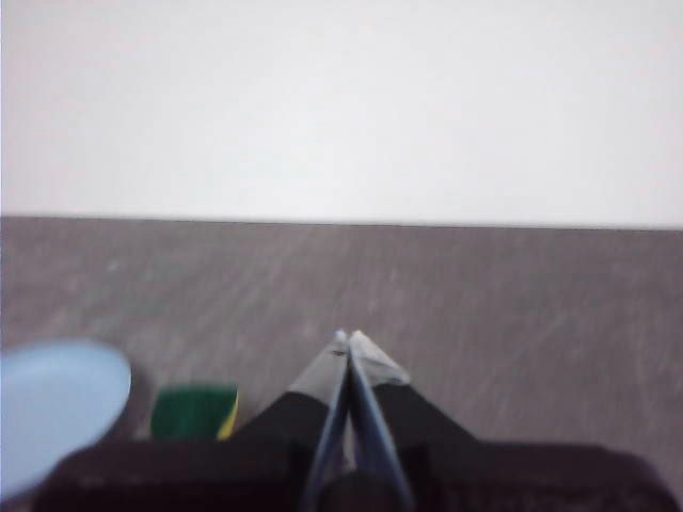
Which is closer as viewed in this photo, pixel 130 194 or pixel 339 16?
pixel 339 16

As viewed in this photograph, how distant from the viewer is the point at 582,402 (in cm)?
41.8

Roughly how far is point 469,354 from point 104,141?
0.750m

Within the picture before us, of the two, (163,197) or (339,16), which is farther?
(163,197)

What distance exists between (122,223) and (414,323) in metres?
0.619

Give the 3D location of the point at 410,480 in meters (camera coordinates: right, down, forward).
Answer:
(0.008, 0.032, 0.068)

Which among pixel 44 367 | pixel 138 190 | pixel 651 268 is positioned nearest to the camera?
pixel 44 367

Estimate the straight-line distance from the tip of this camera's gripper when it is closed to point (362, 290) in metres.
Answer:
0.481

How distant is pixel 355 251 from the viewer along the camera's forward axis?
726mm

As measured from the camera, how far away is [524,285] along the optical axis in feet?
1.985

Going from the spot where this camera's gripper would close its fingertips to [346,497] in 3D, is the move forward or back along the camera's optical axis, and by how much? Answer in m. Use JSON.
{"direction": "back", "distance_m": 0.043}

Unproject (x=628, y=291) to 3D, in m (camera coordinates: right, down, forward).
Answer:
(0.332, 0.044, 0.578)

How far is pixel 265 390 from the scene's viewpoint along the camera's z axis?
1.493 feet

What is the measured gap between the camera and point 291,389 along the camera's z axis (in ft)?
0.321

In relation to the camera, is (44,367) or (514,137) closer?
(44,367)

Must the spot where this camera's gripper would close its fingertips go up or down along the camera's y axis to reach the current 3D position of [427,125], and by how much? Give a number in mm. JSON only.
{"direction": "up", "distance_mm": 230}

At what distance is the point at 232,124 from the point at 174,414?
1.828ft

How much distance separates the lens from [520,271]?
63.9 cm

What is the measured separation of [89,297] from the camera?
641mm

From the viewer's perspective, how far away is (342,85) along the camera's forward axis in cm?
75.7

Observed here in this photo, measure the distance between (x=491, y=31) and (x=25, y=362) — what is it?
2.321 feet

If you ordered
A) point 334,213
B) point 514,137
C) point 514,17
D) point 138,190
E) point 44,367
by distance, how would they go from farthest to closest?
point 138,190 > point 334,213 > point 514,137 > point 514,17 > point 44,367

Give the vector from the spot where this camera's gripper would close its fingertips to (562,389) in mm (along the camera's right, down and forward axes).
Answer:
(191, 96, 300)

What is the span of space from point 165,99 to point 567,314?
0.701 meters

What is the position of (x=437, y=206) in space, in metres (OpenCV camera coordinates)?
(0.147, -0.082, 0.811)

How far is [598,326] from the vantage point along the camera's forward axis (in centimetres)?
51.7

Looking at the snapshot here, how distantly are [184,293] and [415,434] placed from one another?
0.599 metres
